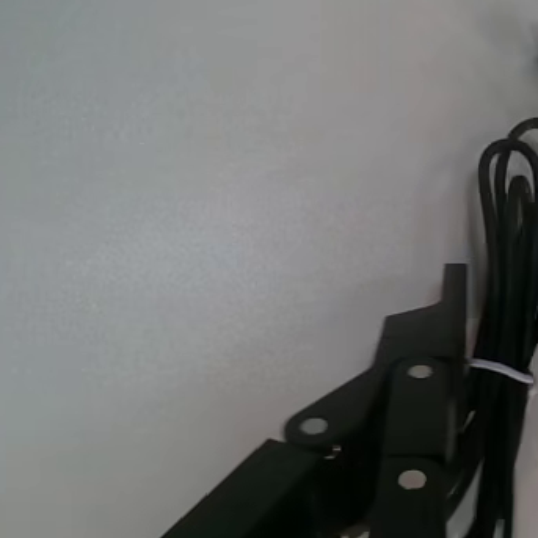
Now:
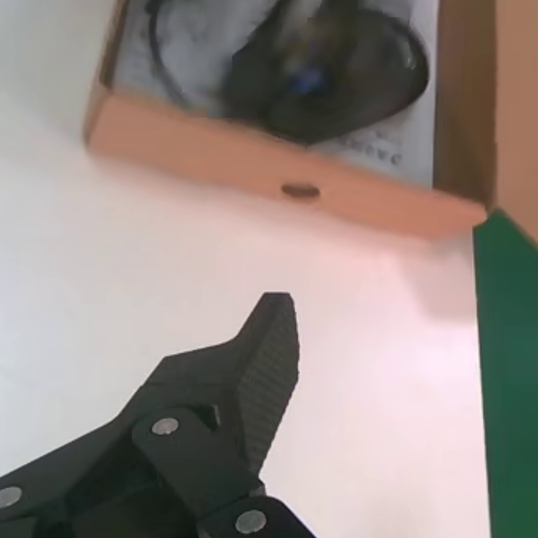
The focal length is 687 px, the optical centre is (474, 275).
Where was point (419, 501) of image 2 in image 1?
out of view
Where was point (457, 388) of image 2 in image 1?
out of view
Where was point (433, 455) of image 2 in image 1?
out of view
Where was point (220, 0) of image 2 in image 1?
out of view
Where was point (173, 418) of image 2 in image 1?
on the gripper
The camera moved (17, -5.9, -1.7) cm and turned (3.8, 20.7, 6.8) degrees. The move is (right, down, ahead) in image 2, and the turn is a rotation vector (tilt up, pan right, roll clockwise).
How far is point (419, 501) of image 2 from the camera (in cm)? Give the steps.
Match in image 1: out of view, so can't triangulate
Depth by eye ≈ 32.7 cm
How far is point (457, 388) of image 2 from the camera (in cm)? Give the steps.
Match in image 1: out of view, so can't triangulate
Depth by eye ≈ 35.3 cm
